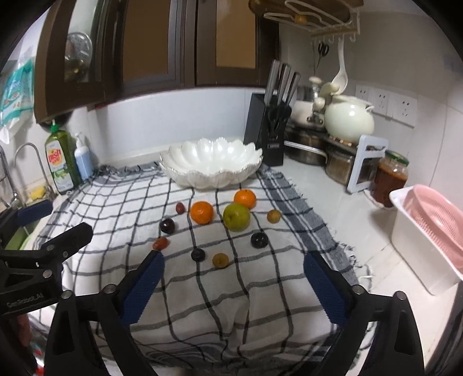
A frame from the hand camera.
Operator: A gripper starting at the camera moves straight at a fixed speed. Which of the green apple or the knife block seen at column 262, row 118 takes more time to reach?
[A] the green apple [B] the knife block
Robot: B
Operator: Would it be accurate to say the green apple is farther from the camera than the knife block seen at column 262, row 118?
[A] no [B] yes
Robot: A
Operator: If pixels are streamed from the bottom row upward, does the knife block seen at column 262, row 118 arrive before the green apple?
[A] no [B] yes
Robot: A
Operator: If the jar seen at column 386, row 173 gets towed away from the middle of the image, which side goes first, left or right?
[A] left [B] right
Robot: B
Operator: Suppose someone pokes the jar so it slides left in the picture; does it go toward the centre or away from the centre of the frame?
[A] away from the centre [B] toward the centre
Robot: B
